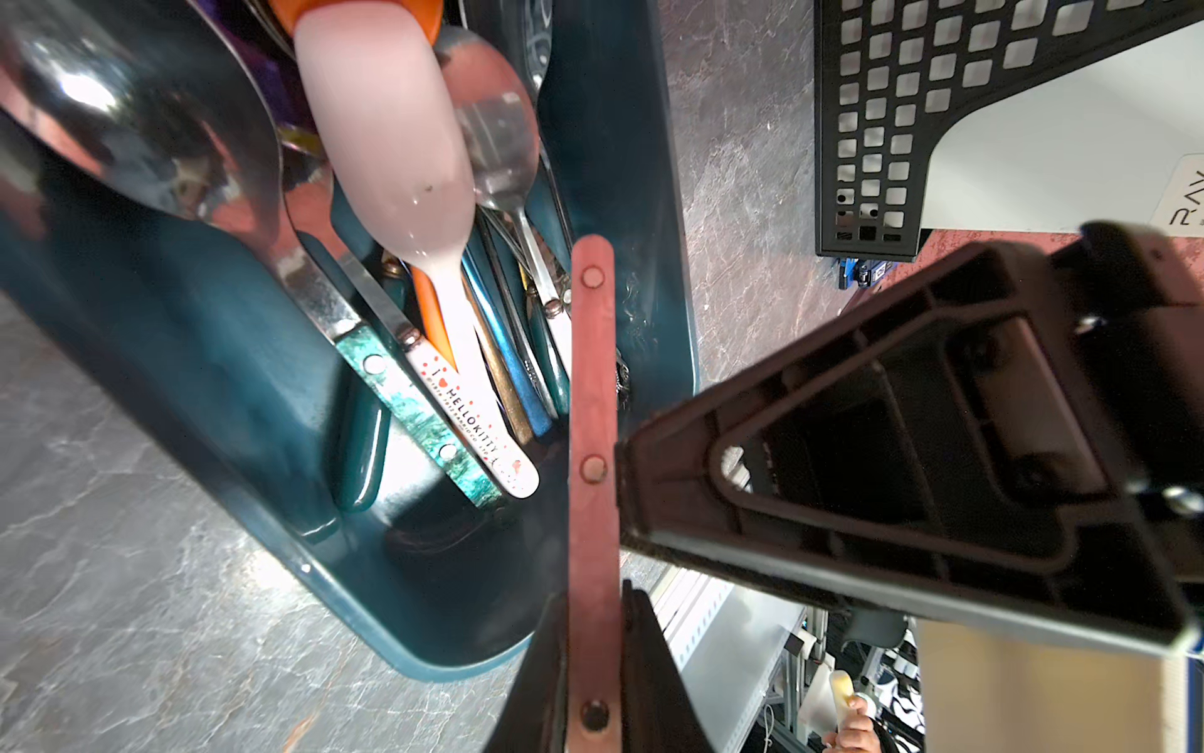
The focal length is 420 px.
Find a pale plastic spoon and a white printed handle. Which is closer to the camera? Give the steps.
Pale plastic spoon: at (378, 98), depth ≈ 11.1 cm
White printed handle: at (491, 443), depth ≈ 17.6 cm
Compare the depths: 11.1 < 17.6
Closer: pale plastic spoon
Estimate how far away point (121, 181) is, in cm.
8.8
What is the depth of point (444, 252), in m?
0.139
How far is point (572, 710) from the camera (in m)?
0.077
